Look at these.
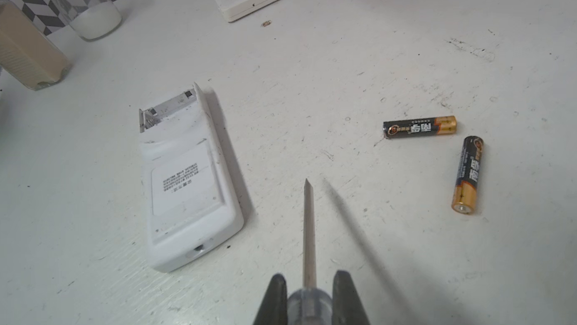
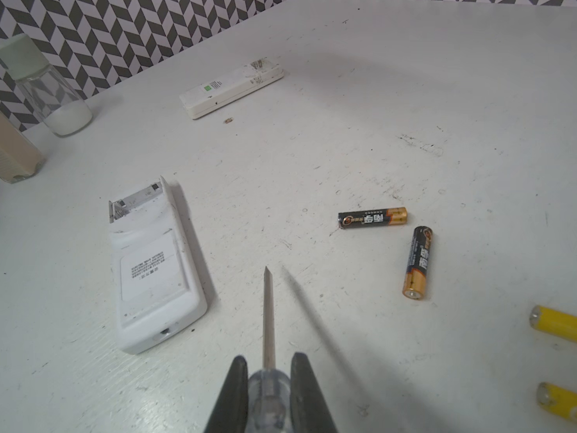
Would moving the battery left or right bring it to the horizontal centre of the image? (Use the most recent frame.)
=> left
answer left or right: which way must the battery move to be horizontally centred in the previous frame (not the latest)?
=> left
